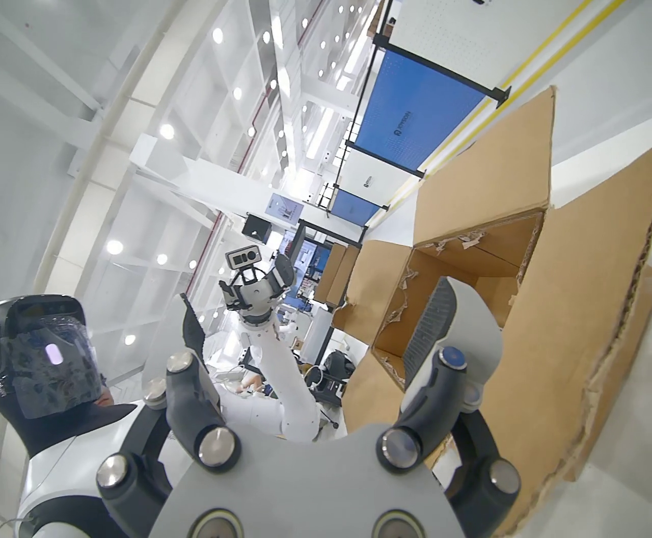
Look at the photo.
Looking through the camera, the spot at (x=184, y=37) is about 3236 mm away.
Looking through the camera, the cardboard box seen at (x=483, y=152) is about 310 mm away.
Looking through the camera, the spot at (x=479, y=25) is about 1498 mm away.
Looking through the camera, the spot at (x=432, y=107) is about 2293 mm away.
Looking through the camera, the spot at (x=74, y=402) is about 386 mm away.
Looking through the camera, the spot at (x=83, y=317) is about 470 mm away.
